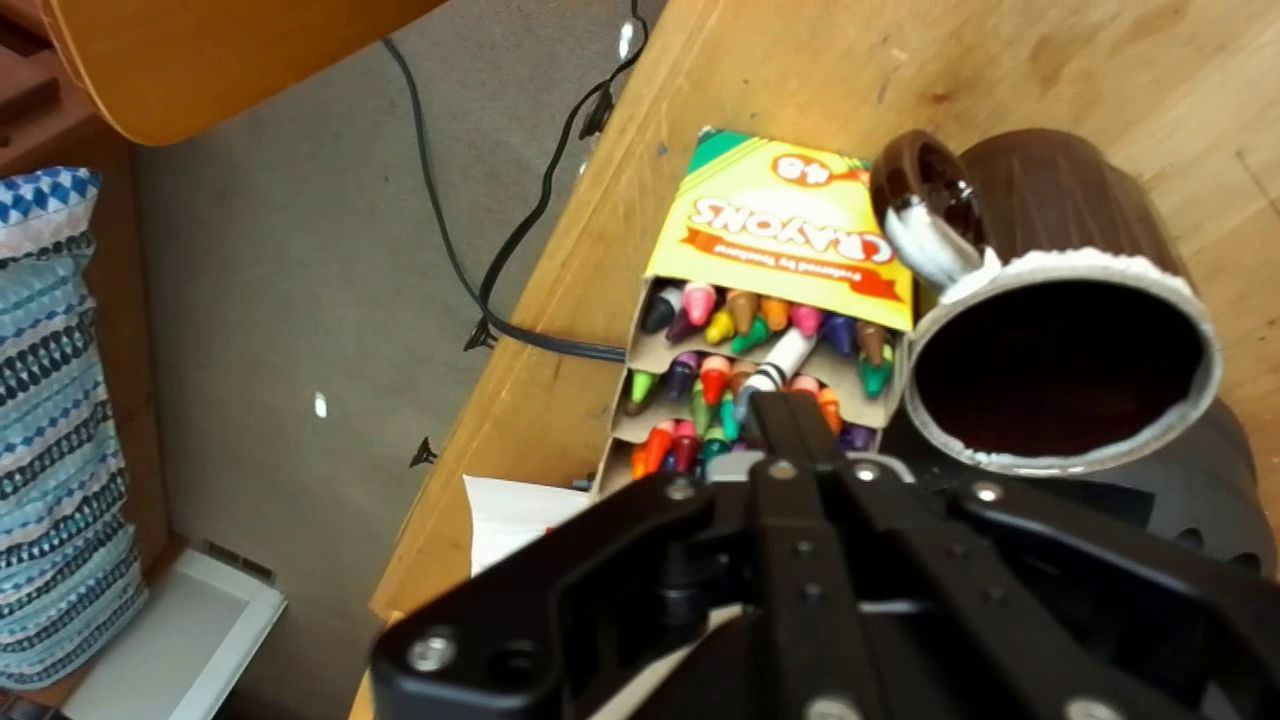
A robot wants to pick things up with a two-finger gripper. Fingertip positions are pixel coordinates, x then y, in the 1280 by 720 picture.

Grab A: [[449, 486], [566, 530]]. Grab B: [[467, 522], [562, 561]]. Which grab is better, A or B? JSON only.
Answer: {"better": "A", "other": "off_balance"}

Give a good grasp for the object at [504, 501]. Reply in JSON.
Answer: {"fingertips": [[463, 469], [563, 519]]}

